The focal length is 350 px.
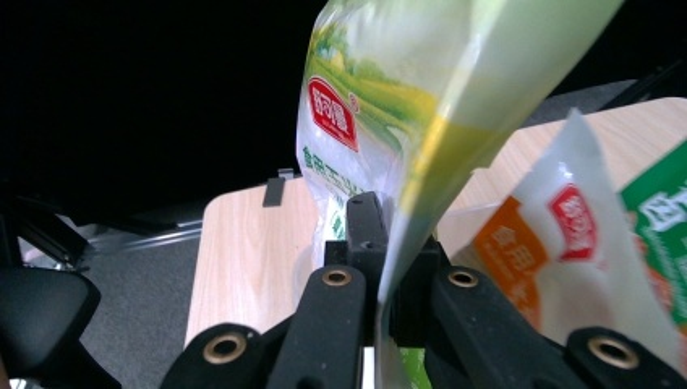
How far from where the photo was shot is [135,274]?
1190 millimetres

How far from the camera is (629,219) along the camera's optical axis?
22.3 cm

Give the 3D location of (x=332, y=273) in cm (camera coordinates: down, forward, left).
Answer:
(1.6, 7.3, 0.2)

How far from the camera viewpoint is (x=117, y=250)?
127.1 cm

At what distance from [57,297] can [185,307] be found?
2.789ft

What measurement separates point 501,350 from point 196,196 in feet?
3.811

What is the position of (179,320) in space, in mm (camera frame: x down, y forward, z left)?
(379, 1056, 494)

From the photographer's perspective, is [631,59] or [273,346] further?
[631,59]

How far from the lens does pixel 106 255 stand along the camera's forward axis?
4.154 feet

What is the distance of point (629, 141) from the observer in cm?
39.4

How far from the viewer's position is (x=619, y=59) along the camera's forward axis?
40.53 inches

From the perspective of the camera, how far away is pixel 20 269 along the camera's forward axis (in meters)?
0.335

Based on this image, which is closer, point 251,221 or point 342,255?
point 342,255

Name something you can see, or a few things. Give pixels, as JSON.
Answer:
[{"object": "pouch", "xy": [389, 122]}]

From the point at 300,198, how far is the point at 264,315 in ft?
0.462

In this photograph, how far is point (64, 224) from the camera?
3.942 ft

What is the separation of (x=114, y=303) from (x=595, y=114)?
1337mm

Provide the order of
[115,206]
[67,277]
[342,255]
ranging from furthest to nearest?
[115,206] > [67,277] > [342,255]
